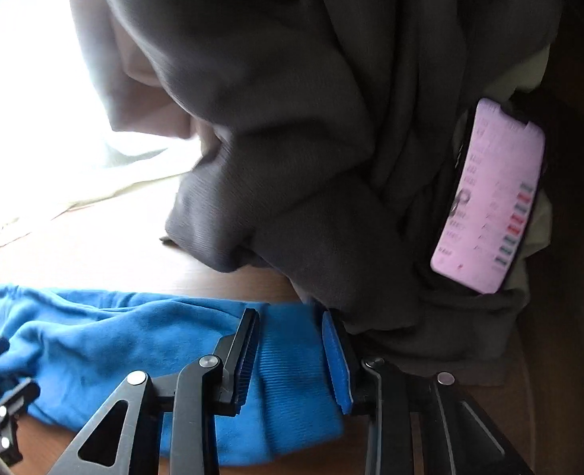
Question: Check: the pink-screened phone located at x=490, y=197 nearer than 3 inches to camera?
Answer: nope

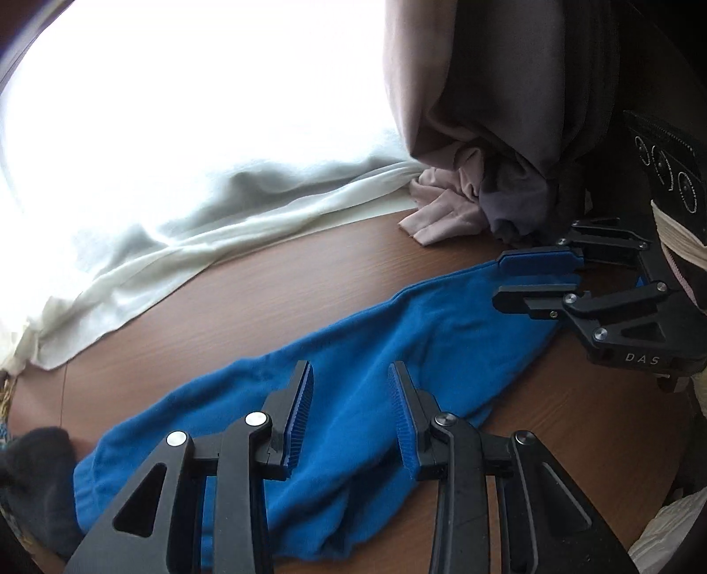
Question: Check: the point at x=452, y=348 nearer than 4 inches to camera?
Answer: nope

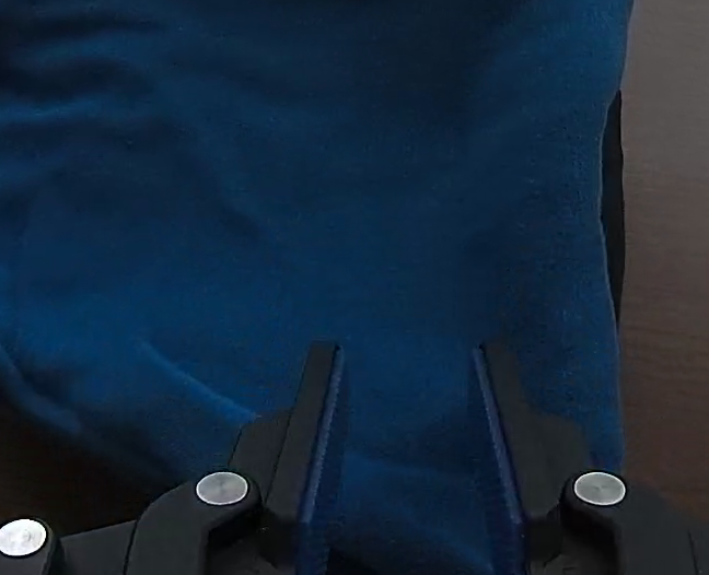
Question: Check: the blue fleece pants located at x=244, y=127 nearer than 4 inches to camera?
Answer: nope

